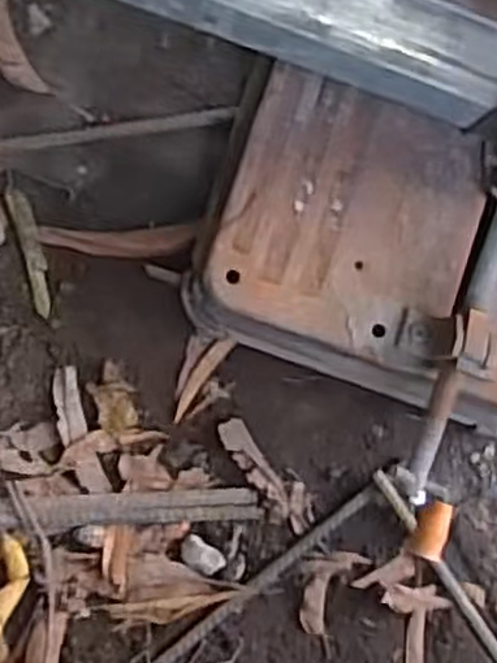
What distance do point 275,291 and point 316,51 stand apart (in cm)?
15.6

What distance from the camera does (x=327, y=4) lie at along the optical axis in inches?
22.86

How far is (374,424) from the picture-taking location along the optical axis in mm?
675

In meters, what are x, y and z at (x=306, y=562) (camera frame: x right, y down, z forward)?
(0.044, 0.176, 0.652)

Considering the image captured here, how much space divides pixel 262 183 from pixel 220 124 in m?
0.092

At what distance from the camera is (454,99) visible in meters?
0.579

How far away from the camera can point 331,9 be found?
58.1 centimetres

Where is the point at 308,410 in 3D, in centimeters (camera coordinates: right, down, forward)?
(4.7, 6.1, 67.3)

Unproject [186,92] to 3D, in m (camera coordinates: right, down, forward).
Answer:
(-0.044, -0.176, 0.686)

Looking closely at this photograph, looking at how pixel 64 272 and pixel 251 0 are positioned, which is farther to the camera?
pixel 64 272

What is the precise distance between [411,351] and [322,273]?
8.2 centimetres

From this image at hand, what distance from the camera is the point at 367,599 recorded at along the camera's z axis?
2.130ft

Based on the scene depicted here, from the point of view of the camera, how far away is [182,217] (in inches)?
27.11

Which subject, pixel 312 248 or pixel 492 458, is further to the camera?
pixel 492 458

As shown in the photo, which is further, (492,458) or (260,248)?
(492,458)

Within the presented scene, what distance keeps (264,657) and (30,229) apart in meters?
0.364

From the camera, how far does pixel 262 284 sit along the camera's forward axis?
602 millimetres

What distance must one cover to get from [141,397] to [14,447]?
9.7 centimetres

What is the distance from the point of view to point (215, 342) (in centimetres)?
67.4

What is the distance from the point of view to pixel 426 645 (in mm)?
645

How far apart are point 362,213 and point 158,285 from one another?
0.547 feet
